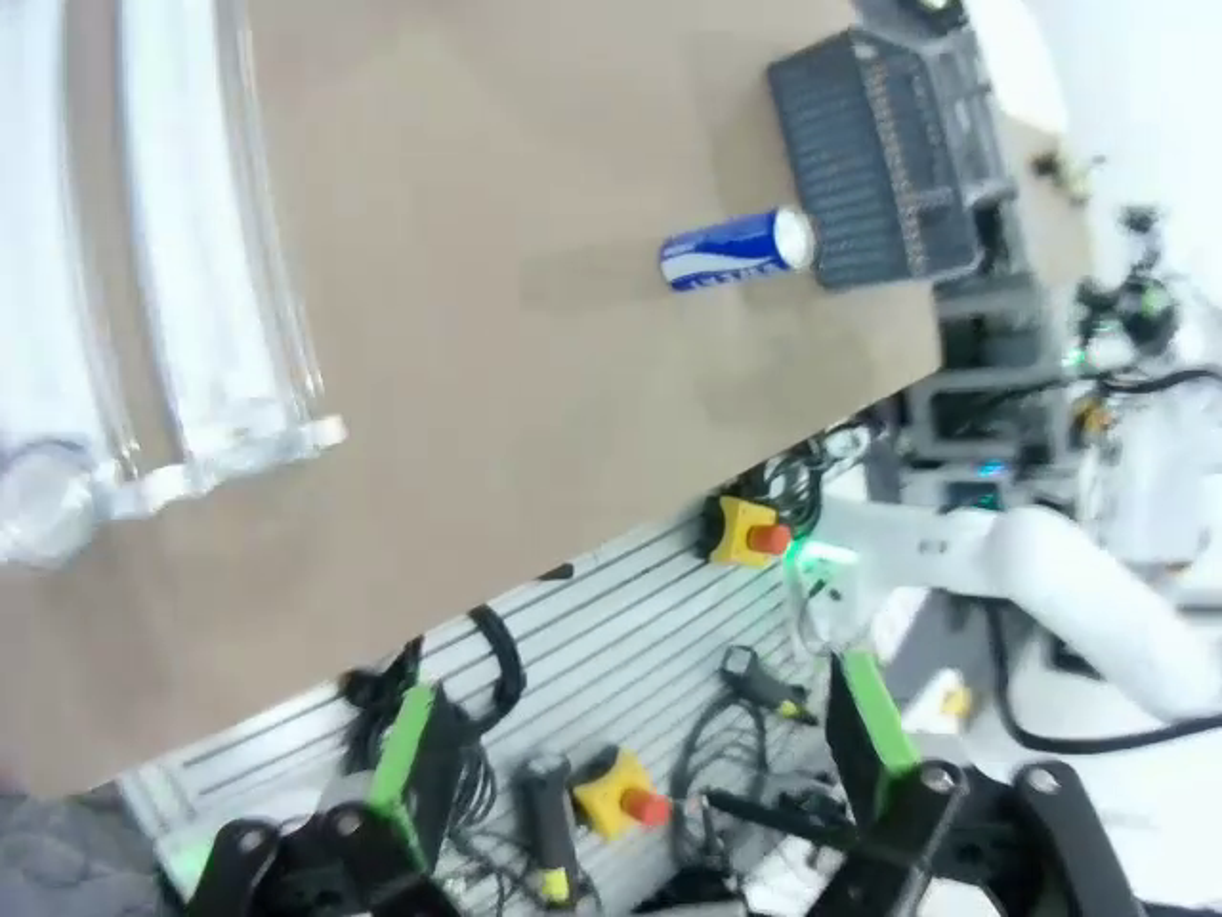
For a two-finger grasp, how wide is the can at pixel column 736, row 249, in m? About 0.052 metres.
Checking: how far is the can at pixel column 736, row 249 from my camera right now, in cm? About 53.4 centimetres.
